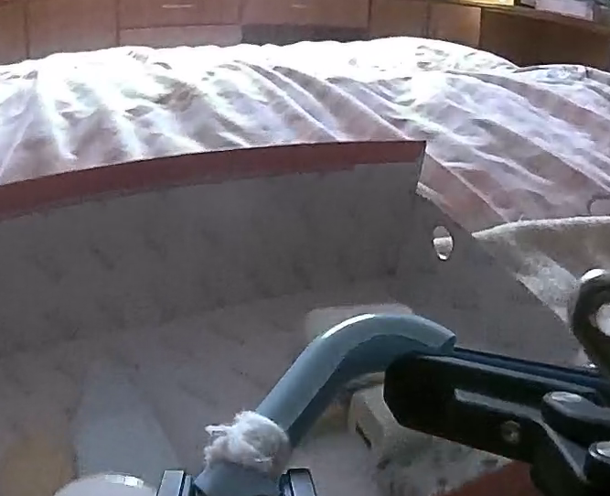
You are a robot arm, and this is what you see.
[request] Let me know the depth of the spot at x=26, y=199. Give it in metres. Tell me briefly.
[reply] About 0.221m from the camera.
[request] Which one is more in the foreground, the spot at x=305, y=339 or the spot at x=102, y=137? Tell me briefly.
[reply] The spot at x=305, y=339 is nearer.
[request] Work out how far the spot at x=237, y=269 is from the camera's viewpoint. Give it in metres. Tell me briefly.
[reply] The spot at x=237, y=269 sits about 0.287m away.
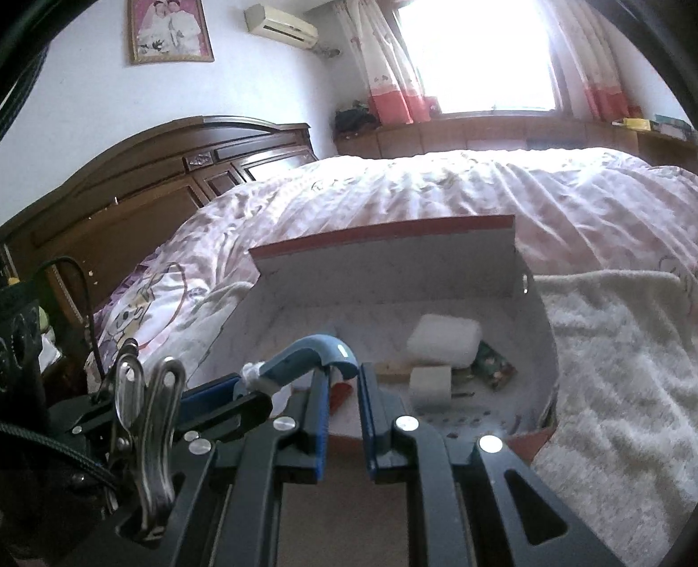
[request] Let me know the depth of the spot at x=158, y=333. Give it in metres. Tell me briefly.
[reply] About 0.402m from the camera.
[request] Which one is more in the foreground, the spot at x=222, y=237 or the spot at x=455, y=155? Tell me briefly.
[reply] The spot at x=222, y=237 is nearer.
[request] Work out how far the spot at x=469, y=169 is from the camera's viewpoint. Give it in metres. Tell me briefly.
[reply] The spot at x=469, y=169 sits about 0.490m away.
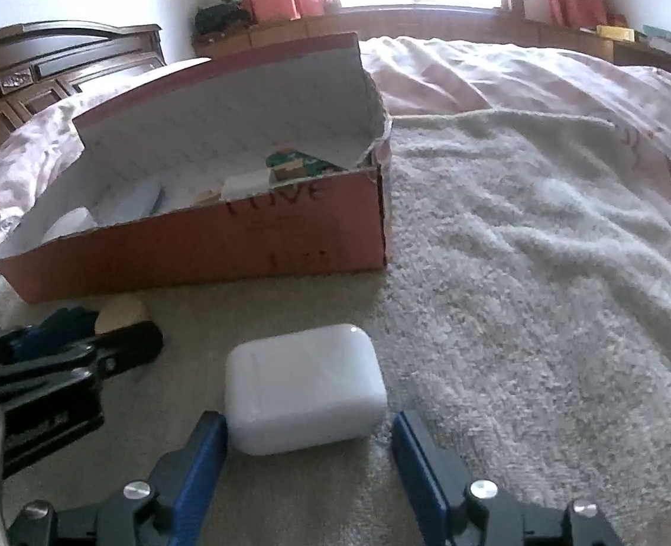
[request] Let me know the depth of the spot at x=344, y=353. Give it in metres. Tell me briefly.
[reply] About 0.119m from the camera.
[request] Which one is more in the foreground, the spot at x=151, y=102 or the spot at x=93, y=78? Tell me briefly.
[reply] The spot at x=151, y=102 is nearer.
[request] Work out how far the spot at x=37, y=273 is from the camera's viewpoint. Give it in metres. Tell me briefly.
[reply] The spot at x=37, y=273 sits about 0.181m away.
